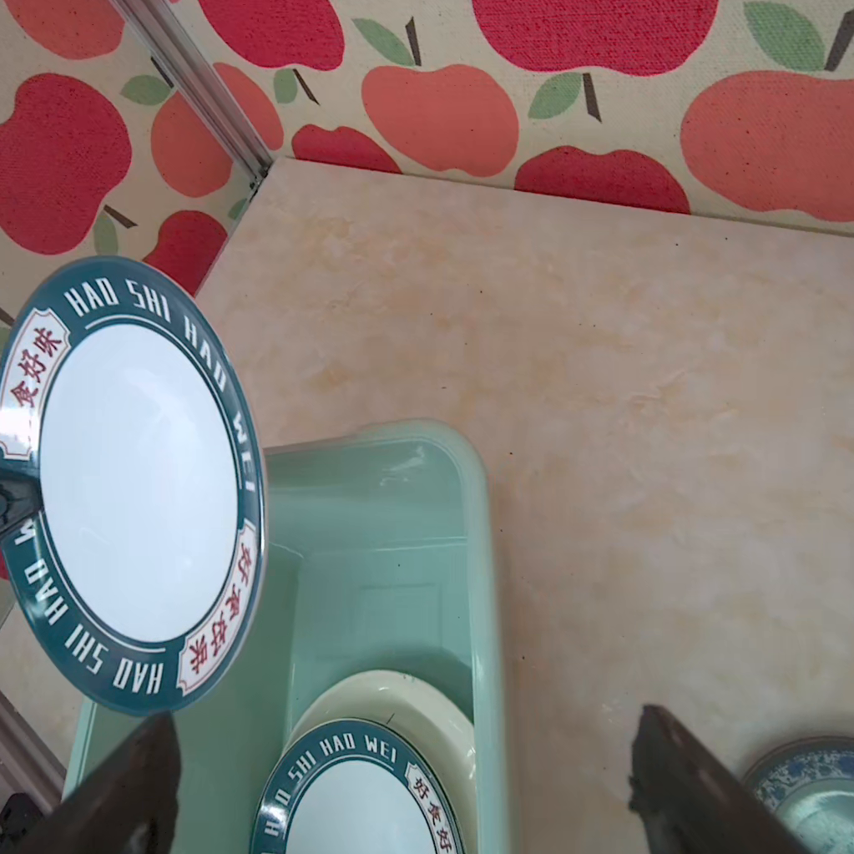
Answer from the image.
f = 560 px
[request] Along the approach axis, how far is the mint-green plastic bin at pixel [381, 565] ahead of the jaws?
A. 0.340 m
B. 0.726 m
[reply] A
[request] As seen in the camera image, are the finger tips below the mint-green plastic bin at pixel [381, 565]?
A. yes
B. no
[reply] A
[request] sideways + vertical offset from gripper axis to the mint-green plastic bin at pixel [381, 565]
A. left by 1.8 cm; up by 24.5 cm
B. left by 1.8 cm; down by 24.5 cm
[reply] B
